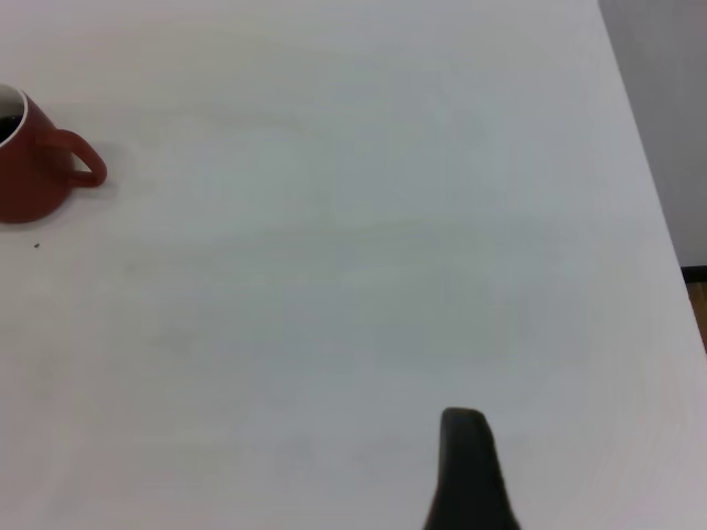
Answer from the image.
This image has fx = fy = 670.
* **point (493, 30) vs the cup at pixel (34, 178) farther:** point (493, 30)
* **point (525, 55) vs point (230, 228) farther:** point (525, 55)
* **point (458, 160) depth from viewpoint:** 24 inches
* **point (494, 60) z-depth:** 26 inches
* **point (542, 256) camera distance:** 22 inches
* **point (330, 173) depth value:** 23 inches
